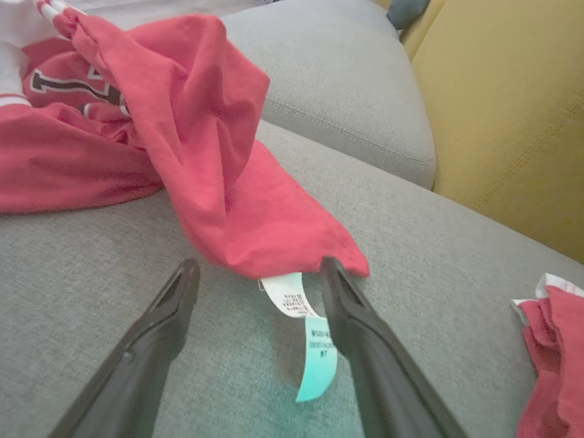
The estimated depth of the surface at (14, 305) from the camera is 4.5 inches.
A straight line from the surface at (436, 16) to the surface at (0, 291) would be 61.8 inches long.
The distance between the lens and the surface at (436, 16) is 49.9 inches.
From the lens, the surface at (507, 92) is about 19.7 inches away.
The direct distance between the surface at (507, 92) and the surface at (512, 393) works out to 18.9 inches.
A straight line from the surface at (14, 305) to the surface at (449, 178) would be 23.3 inches long.
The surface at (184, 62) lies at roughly 5.5 inches from the camera.
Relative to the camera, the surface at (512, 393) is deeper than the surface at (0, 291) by 2.3 inches.
